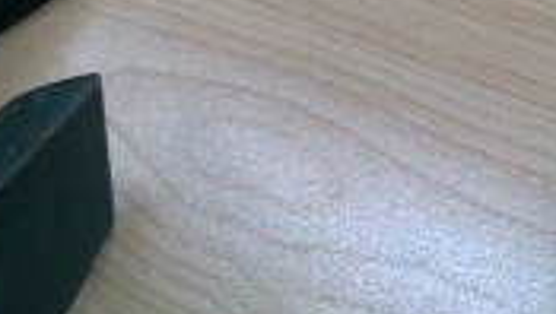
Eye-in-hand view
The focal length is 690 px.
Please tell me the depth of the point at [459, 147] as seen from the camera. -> 11.0cm
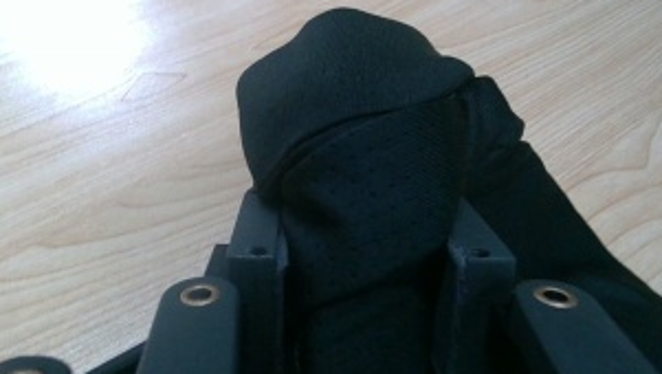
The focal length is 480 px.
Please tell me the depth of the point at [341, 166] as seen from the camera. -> 8.3cm
